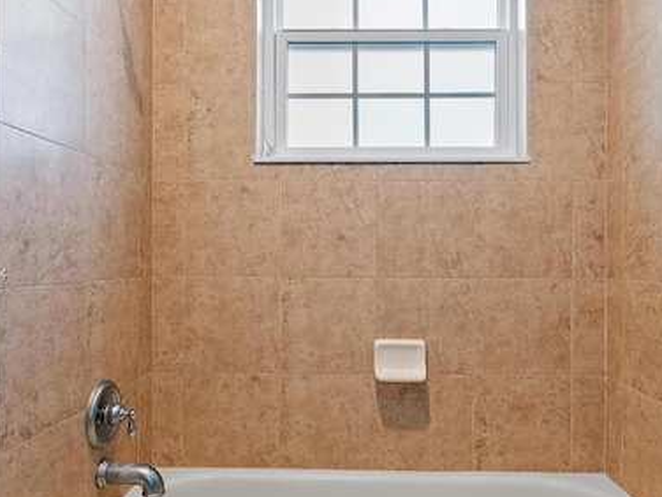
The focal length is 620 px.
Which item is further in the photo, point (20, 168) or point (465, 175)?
point (465, 175)

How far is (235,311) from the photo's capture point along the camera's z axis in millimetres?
2045

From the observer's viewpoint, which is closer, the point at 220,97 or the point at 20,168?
the point at 20,168

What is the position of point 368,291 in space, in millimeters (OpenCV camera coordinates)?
(124, 142, 2019)

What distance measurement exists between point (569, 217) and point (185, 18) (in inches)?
55.6

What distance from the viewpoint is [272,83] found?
2.16 meters

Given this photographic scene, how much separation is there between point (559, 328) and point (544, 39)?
0.94 m

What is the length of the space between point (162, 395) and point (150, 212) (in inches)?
23.9

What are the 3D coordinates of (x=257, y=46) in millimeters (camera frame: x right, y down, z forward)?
(-240, -662, 2081)

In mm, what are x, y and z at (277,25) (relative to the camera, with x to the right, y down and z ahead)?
(-185, -769, 2190)

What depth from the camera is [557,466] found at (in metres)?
1.99

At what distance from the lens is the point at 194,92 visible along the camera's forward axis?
207cm

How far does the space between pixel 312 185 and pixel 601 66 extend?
3.32ft

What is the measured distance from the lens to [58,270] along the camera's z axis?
1.43m

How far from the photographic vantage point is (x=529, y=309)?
200 centimetres

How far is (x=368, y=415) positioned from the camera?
6.61 ft

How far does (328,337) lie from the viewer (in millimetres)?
2023

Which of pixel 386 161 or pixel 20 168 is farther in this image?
pixel 386 161

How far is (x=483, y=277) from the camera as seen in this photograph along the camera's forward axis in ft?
6.58

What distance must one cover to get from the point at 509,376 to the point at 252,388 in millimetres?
844

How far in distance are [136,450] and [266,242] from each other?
771mm
